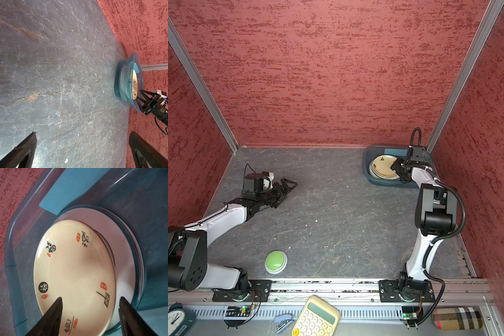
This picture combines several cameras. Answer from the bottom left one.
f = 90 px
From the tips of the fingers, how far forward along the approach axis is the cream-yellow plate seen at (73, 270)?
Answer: Around 2.1 in to go.
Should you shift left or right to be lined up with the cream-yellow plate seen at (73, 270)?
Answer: left
